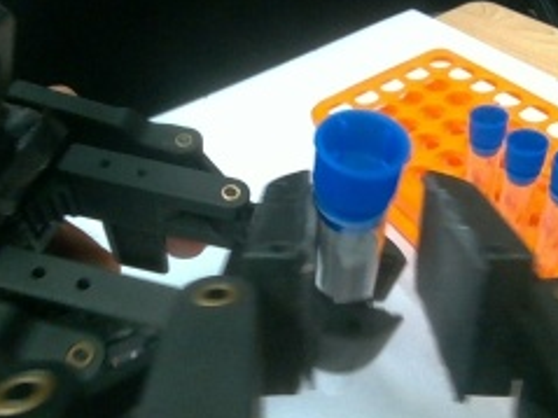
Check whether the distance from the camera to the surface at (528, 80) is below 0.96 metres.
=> yep
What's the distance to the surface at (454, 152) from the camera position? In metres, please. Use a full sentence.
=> Looking through the camera, the surface at (454, 152) is about 0.295 metres away.
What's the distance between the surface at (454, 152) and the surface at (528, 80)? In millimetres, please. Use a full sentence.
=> The vector from the surface at (454, 152) to the surface at (528, 80) has a length of 165 millimetres.
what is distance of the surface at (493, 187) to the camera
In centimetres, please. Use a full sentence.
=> From the viewpoint of this photo, the surface at (493, 187) is 22.8 centimetres away.
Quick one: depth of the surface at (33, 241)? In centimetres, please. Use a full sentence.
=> The surface at (33, 241) lies at roughly 13.6 centimetres from the camera.
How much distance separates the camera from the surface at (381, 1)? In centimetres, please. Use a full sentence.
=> The camera is separated from the surface at (381, 1) by 128.6 centimetres.
